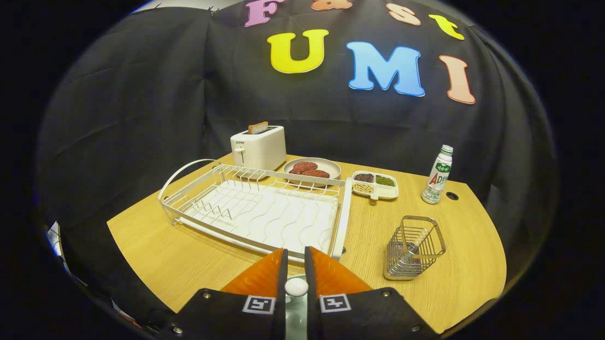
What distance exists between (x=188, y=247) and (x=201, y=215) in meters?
0.11

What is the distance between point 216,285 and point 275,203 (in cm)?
27.2

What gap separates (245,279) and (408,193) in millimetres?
565

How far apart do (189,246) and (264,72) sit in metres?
0.86

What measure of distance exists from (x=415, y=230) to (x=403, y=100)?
0.62 m

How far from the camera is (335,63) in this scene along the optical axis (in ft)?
2.14

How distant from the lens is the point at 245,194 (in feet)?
1.59

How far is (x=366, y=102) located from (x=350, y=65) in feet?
0.69

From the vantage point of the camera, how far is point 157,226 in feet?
1.09

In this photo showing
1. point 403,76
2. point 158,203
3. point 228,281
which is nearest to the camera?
point 228,281

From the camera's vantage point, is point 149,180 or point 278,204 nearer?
point 278,204

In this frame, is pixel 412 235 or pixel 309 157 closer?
pixel 412 235

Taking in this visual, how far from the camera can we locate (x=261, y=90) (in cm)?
78.5

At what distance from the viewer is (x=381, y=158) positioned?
0.77m

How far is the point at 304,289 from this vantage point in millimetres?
78

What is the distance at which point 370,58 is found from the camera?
1.950 feet

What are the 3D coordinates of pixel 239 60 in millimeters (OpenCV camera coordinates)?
(-325, -668, 731)

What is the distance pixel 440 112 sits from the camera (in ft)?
1.93

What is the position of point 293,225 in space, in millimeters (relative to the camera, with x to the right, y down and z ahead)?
(-19, 135, 363)

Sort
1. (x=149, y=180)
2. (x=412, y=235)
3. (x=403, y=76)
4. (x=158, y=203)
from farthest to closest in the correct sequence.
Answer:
1. (x=149, y=180)
2. (x=403, y=76)
3. (x=158, y=203)
4. (x=412, y=235)

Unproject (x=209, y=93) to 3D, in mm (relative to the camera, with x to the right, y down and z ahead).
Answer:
(-527, -519, 843)

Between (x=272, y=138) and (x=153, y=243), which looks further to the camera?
(x=272, y=138)

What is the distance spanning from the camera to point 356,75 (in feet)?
2.14
